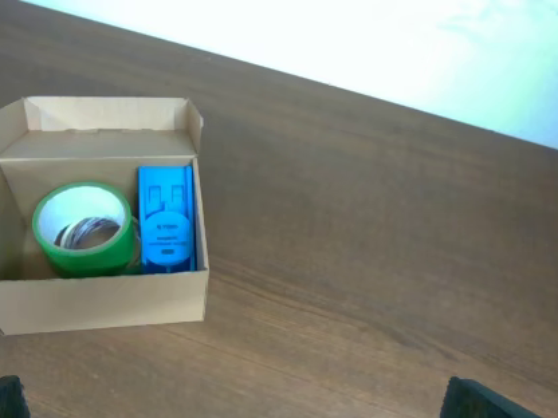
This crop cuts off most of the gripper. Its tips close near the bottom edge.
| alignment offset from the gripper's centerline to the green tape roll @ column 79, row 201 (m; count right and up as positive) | -0.163, -0.076 |
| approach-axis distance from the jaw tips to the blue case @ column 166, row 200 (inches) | 13.2 |
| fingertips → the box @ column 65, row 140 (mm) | 432 |
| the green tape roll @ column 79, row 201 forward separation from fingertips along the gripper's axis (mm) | 342 |
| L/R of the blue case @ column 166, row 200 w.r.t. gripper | left |
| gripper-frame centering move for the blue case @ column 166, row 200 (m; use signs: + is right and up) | -0.074, -0.073 |
